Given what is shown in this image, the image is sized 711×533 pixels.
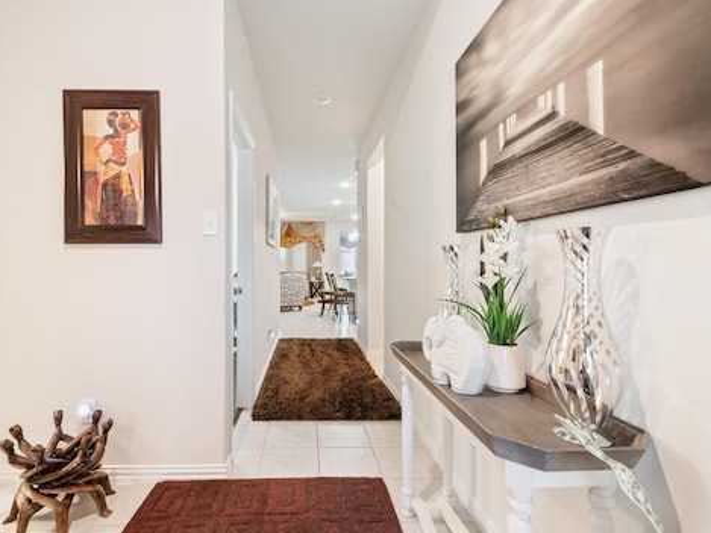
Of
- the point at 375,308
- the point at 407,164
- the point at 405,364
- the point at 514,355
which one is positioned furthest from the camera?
the point at 375,308

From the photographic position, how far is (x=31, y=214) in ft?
5.59

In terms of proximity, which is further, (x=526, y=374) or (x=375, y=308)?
(x=375, y=308)

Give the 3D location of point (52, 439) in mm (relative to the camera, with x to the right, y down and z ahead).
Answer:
(-1351, 768, 1528)

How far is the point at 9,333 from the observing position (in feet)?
5.61

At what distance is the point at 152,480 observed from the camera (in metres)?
1.82

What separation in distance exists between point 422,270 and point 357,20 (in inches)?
65.9

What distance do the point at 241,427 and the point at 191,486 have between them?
0.69 meters

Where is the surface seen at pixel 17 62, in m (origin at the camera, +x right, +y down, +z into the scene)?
(-1.74, -1.05, 1.66)

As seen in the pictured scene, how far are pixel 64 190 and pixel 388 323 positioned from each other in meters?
2.53

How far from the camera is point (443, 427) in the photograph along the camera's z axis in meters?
1.76

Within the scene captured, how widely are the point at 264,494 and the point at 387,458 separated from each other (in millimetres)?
745

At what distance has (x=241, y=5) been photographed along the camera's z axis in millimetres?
2141

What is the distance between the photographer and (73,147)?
171 centimetres

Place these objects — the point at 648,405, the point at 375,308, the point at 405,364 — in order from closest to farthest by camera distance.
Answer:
1. the point at 648,405
2. the point at 405,364
3. the point at 375,308

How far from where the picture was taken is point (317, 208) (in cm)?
959

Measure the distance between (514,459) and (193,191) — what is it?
1.71 meters

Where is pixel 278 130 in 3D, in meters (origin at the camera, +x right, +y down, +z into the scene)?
(-0.95, -1.63, 4.27)

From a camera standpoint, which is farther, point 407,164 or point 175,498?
point 407,164

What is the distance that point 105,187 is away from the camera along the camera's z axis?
5.67ft

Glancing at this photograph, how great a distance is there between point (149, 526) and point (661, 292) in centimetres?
195

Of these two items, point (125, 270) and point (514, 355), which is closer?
point (514, 355)

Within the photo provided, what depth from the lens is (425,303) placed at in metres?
2.33
